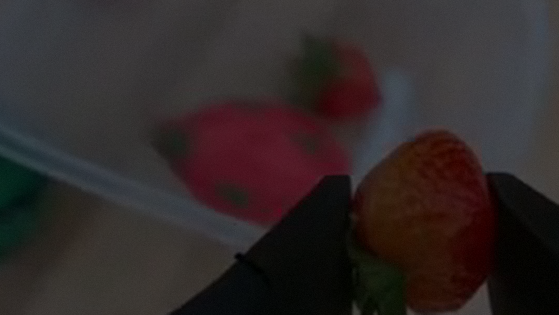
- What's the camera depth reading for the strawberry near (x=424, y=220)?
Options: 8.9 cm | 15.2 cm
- 8.9 cm
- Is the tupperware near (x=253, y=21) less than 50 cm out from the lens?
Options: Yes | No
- Yes
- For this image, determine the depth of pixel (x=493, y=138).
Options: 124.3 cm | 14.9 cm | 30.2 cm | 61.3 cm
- 30.2 cm
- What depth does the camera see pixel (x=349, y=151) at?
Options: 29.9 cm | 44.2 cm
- 29.9 cm
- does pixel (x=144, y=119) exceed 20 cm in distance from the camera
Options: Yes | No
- Yes
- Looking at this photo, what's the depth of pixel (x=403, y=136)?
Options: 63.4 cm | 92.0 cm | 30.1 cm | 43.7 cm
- 30.1 cm
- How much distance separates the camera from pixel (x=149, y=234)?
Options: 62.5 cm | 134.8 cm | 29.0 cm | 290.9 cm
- 29.0 cm
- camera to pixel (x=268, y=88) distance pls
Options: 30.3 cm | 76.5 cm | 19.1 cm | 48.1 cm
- 30.3 cm
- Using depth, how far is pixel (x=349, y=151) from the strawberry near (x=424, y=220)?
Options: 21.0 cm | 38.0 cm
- 21.0 cm
